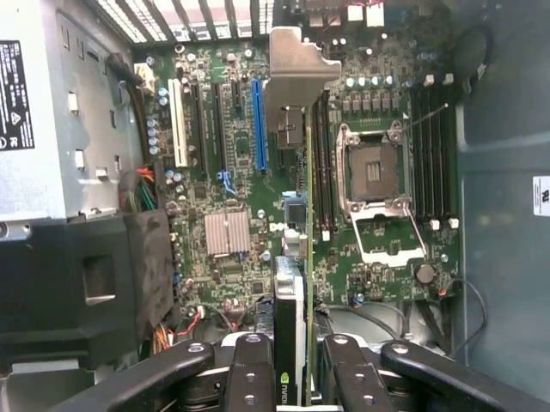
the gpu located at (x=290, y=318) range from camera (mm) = 122
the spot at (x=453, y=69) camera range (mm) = 347
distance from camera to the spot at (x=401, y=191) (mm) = 358
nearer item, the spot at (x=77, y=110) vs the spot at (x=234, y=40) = spot at (x=77, y=110)
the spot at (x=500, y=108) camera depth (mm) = 291
